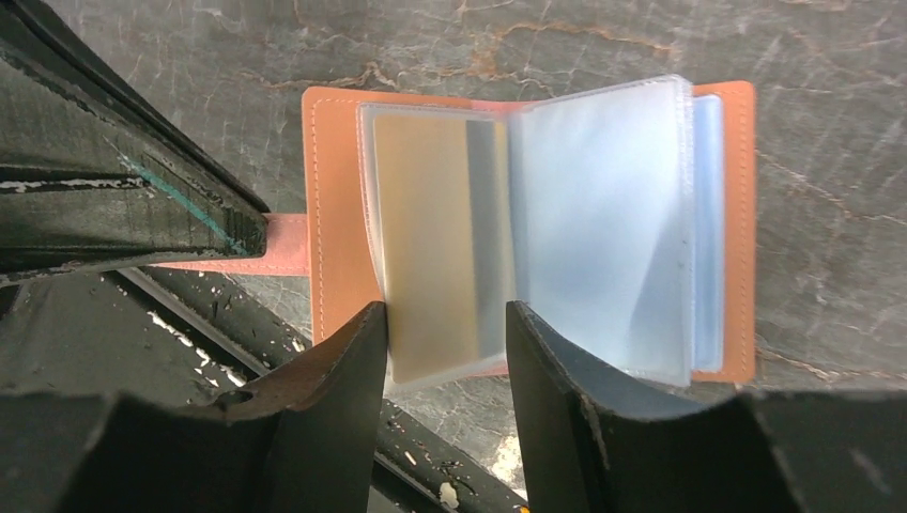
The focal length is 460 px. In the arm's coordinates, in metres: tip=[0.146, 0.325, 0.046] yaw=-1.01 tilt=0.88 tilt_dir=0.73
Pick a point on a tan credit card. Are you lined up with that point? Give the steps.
Tan credit card: at (428, 235)
Where the gripper would land if lowered straight down: (447, 311)
Gap right in the image ≈ -0.003 m
Gap up in the image ≈ 0.024 m
Image right, in the arm's axes = (cos(yaw), sin(yaw)) = (cos(-1.01), sin(-1.01)) = (0.532, -0.847)
Image up, in the arm's axes = (-sin(yaw), cos(yaw)) = (0.847, 0.532)
Move = gap right × image right + gap up × image up = -0.003 × (0.532, -0.847) + 0.024 × (0.847, 0.532) = (0.019, 0.015) m
New position = tip + move = (0.146, 0.325) + (0.019, 0.015) = (0.165, 0.340) m
Distance to move = √(0.019² + 0.015²) = 0.024 m
Lined up (within 0.02 m)? 0.024 ≥ 0.02, so no
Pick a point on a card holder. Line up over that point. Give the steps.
Card holder: at (332, 192)
Where the gripper would land if lowered straight down: (447, 311)
Gap right in the image ≈ -0.033 m
Gap up in the image ≈ 0.037 m
Image right, in the arm's axes = (cos(yaw), sin(yaw)) = (cos(-1.01), sin(-1.01)) = (0.532, -0.847)
Image up, in the arm's axes = (-sin(yaw), cos(yaw)) = (0.847, 0.532)
Move = gap right × image right + gap up × image up = -0.033 × (0.532, -0.847) + 0.037 × (0.847, 0.532) = (0.014, 0.048) m
New position = tip + move = (0.146, 0.325) + (0.014, 0.048) = (0.160, 0.373) m
Distance to move = √(0.014² + 0.048²) = 0.050 m
Lined up before moving (within 0.02 m)? 0.050 ≥ 0.02, so no
